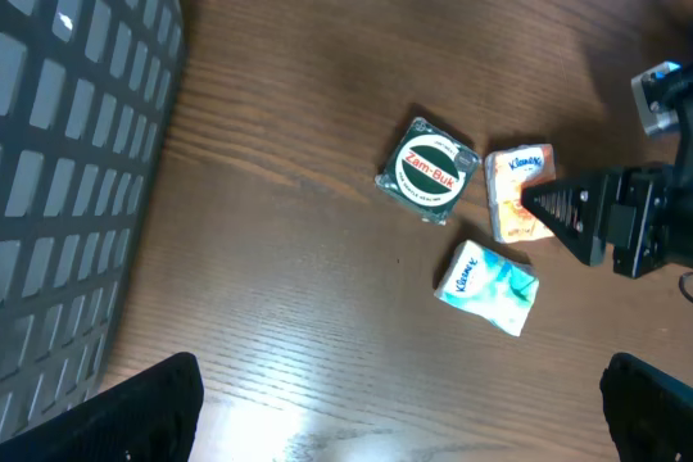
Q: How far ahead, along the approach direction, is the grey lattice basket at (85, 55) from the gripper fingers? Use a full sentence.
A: Along the gripper's pointing direction, the grey lattice basket at (85, 55) lies ahead of the fingertips by 12.2 centimeters.
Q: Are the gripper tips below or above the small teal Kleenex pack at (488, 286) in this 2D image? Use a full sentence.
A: The gripper tips appear below the small teal Kleenex pack at (488, 286) in the 2D image.
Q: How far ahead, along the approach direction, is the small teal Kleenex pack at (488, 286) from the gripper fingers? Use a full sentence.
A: Along the gripper's pointing direction, the small teal Kleenex pack at (488, 286) lies ahead of the fingertips by 20.0 centimeters.
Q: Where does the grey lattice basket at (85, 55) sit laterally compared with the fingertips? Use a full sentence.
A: The sideways correction needed to align the end effector with the grey lattice basket at (85, 55) is 13.5 centimeters left.
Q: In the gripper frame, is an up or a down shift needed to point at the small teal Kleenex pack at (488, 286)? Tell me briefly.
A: You'd move down.
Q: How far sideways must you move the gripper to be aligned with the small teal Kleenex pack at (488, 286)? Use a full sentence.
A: The TCP must translate sideways to align with the small teal Kleenex pack at (488, 286), by 7.0 centimeters right.
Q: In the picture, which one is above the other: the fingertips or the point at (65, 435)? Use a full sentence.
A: The fingertips appear above the point at (65, 435) in the picture.
